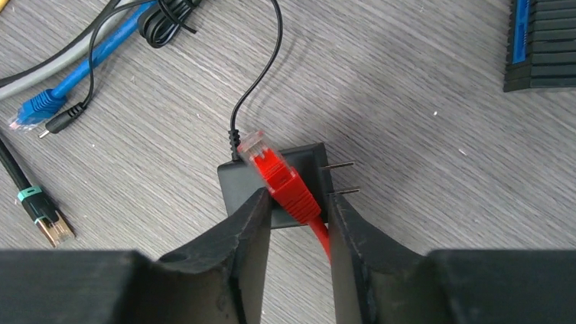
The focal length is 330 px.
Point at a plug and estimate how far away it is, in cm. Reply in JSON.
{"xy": [48, 219], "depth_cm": 21.1}
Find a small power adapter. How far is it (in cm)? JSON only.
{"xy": [240, 181], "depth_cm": 15.4}
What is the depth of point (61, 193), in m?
0.22
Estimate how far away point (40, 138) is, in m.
0.21
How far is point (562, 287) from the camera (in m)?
0.03
